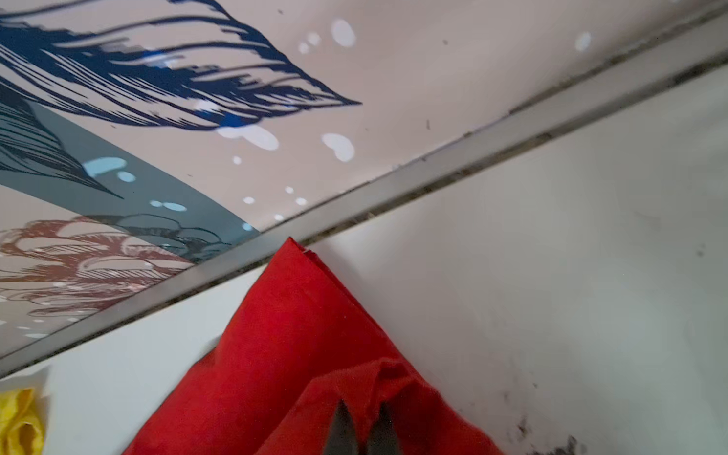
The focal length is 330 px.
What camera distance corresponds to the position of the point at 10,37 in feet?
0.483

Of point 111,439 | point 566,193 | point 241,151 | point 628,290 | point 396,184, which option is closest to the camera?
point 628,290

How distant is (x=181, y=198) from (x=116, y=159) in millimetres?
52

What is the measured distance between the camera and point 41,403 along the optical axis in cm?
34.5

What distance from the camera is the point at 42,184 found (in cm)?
22.3

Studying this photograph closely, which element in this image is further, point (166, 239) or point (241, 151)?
point (166, 239)

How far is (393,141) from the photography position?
24.0 centimetres

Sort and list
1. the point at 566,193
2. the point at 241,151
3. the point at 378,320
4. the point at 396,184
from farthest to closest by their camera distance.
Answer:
1. the point at 396,184
2. the point at 241,151
3. the point at 378,320
4. the point at 566,193

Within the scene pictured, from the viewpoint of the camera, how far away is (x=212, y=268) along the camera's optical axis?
12.42 inches

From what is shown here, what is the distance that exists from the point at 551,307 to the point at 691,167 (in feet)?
0.298

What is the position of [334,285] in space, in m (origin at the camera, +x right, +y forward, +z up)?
(-0.020, 0.224, -0.037)

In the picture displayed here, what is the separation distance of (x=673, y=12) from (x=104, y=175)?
0.373 meters

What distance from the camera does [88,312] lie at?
391 mm

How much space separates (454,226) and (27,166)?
0.902ft

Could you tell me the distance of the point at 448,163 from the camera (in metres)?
0.234

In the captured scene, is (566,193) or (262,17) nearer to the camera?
(262,17)

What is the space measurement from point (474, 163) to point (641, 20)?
120 millimetres

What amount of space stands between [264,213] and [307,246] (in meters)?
0.055

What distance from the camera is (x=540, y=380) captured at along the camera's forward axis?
0.531 ft

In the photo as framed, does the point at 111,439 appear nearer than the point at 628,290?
No

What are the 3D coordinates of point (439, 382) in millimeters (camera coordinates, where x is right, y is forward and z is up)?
(41, 182, -79)

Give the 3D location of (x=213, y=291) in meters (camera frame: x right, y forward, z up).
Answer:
(-0.129, 0.283, -0.051)

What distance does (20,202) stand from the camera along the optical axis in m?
0.233
